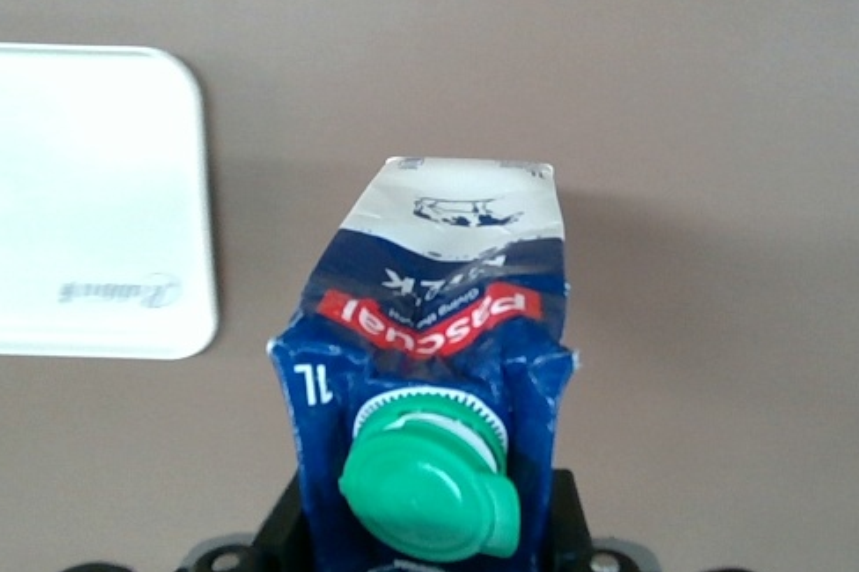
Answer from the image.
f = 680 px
Question: Give me the range from the camera to the green cap near (426, 484).
Answer: 11.4 cm

Question: How far should the jaws open to grab the green cap near (426, 484)?
Answer: 2.8 cm

